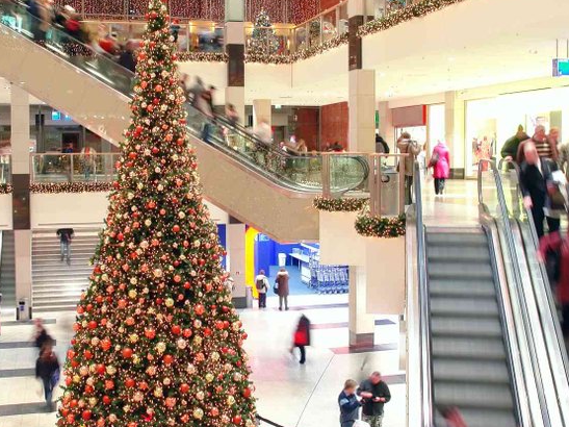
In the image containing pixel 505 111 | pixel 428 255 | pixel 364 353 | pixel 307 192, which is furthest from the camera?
pixel 505 111

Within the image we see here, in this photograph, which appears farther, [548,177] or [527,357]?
[548,177]

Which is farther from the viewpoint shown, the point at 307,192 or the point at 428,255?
the point at 307,192

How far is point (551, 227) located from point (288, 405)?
20.3ft

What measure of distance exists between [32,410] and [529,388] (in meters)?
8.94

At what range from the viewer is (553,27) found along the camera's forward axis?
11.4 m

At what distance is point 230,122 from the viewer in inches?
607

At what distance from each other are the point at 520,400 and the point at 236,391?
4.03 m

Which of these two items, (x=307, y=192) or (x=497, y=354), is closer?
(x=497, y=354)

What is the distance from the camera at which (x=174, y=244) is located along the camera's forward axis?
9952mm

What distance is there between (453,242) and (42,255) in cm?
1839

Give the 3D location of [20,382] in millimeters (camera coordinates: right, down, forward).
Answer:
(-5261, 3366, 15214)

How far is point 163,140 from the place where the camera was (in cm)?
1007

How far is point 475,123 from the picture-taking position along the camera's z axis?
78.8 ft

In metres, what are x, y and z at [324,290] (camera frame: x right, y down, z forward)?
(1.32, 2.59, 26.50)

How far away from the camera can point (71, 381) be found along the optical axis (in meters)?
10.1

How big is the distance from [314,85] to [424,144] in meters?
5.90

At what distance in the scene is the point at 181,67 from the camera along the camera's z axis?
2139 centimetres

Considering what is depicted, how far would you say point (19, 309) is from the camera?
21.8 metres

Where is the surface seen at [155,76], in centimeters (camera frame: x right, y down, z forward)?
(-171, -181, 1007)

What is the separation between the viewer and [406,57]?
1521 cm

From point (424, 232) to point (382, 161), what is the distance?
2.73m

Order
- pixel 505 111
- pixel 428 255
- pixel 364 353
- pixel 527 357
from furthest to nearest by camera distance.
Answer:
pixel 505 111, pixel 364 353, pixel 428 255, pixel 527 357
